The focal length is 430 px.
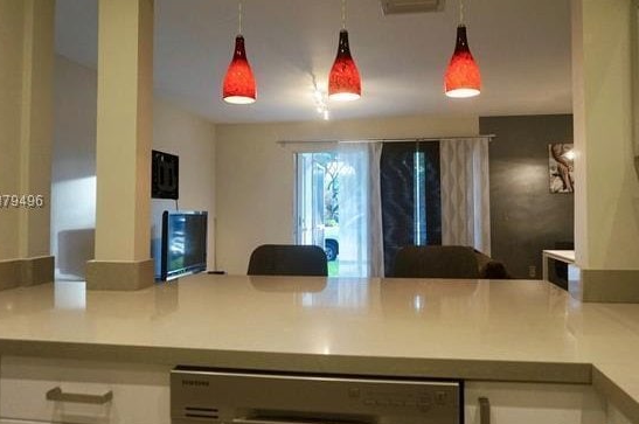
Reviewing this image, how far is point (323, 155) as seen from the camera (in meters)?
5.49

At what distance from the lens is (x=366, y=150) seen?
528 centimetres

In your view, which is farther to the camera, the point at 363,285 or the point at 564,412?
the point at 363,285

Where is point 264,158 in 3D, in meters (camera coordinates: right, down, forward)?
(-0.70, -0.69, 5.58)

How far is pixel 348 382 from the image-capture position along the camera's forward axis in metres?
0.77

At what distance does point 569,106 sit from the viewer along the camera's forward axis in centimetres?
451

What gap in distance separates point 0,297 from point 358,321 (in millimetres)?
1119

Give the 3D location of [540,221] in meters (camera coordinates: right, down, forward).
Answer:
(2.58, 0.11, 4.95)

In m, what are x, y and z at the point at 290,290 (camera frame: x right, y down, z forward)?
(-0.10, 0.26, 1.46)

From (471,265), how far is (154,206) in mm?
3175

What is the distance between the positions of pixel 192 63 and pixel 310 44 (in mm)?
970

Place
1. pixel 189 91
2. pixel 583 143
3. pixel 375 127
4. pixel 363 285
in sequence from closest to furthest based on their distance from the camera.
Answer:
pixel 583 143, pixel 363 285, pixel 189 91, pixel 375 127

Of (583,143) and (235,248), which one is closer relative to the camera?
(583,143)

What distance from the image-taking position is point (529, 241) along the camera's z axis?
4.97 metres

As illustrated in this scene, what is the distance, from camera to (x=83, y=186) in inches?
131

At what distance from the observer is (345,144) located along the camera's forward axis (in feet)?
17.5

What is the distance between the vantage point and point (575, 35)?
128 centimetres

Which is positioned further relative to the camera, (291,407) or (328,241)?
(328,241)

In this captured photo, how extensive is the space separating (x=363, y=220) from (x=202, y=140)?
2.18 meters

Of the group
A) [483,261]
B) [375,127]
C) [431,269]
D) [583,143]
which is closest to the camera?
[583,143]

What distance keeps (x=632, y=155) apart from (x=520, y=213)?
411 centimetres

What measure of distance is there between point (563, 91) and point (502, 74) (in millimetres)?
944

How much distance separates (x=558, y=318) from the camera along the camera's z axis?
3.35 ft
